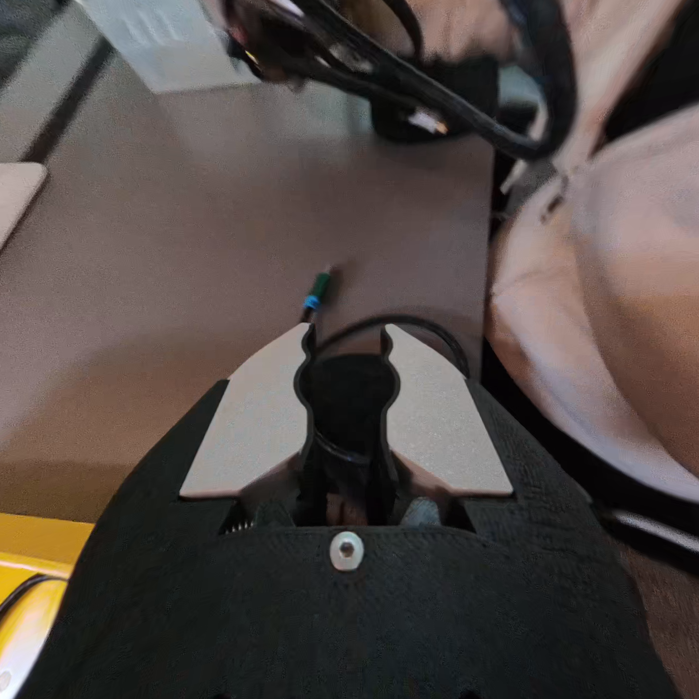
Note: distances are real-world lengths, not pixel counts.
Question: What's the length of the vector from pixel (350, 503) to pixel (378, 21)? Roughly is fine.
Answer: about 39 centimetres

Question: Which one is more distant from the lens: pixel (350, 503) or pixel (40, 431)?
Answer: pixel (40, 431)

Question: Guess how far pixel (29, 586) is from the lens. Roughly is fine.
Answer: about 21 centimetres

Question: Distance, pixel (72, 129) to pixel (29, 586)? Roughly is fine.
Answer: about 54 centimetres

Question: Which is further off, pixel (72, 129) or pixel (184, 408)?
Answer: pixel (72, 129)

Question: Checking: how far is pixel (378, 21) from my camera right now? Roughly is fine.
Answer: about 26 centimetres

